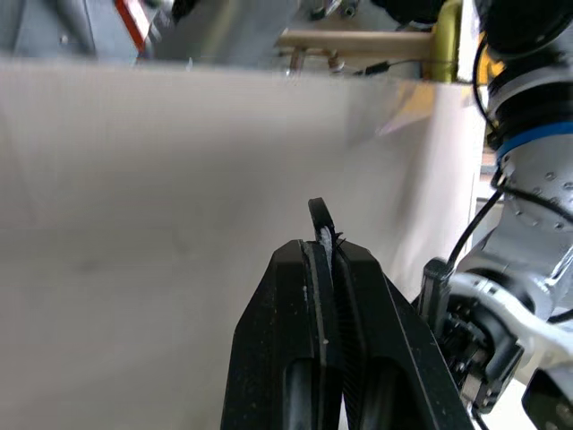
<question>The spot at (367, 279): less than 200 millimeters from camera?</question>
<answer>yes</answer>
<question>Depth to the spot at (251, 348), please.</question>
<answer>6.1 centimeters</answer>
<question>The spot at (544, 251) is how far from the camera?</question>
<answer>20.8 centimeters</answer>
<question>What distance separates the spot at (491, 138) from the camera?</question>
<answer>25.6 centimeters</answer>
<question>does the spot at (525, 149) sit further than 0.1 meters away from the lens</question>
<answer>yes</answer>
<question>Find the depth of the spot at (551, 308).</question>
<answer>20.0 centimeters</answer>
